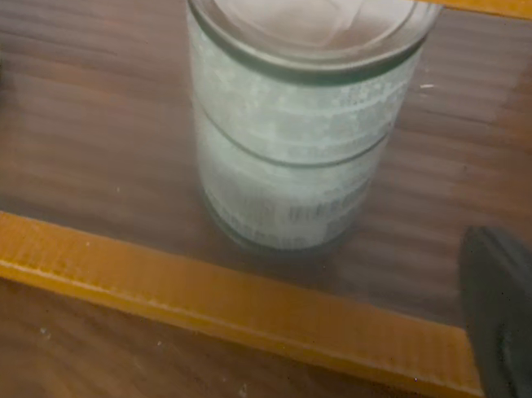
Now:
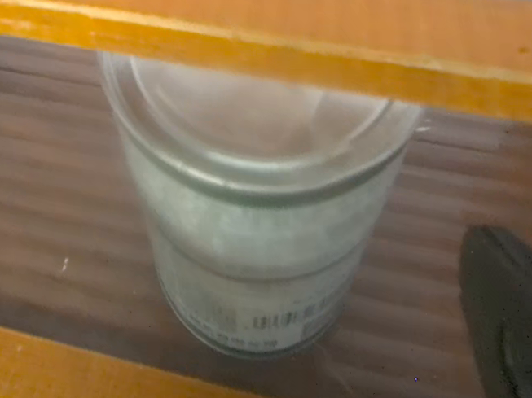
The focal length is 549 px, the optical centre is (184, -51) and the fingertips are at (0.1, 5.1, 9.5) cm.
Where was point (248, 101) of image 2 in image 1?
[298, 15]
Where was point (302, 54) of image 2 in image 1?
out of view
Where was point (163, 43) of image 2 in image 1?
out of view
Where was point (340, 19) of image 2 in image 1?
out of view
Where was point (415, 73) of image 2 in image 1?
out of view
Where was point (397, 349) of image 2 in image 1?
[402, 256]
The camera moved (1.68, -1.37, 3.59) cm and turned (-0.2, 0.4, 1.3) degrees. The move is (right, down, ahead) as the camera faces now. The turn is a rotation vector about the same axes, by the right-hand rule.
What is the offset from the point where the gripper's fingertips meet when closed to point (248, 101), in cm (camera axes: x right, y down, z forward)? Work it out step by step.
Match in image 1: (298, 15)
Lens distortion: small
Corrected for the turn = (298, 15) rotated by (0.2, -0.4, -1.3) degrees = (295, 10)
Disparity in y = 10 - 101 = -91 px
Pixels from centre = 10 - (-51) = 61 px
Depth = (focal length × move down - pixels from centre × move ahead) / disparity = (549 × (-1.37) - 61 × 3.59) / (-91) = (-752.13 - 218.99) / (-91) = -971.12 / (-91) = 10.7 cm
Right of the camera ≈ 1.2 cm
Down from the camera ≈ 2.8 cm
Offset = (right, down, depth) - fingertips = (1.2, 2.8, 10.7) - (0.1, 5.1, 9.5) = (1.1, -2.3, 1.2) cm
Would the fingertips close on that exact spot? no
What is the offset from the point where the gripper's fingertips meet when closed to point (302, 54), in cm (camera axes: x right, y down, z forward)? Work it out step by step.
Match in image 1: out of view, so can't triangulate
Depth by eye ≈ 7.9 cm
Right of the camera = (x - centre x) × depth / focal length = (302 - 184) × 7.9 / 549 = 1.7 cm
Down from the camera = (y - centre y) × depth / focal length = (54 - (-51)) × 7.9 / 549 = 1.5 cm
Offset = (right, down, depth) - fingertips = (1.7, 1.5, 7.9) - (0.1, 5.1, 9.5) = (1.6, -3.6, -1.6) cm
Would the fingertips close on that exact spot? no
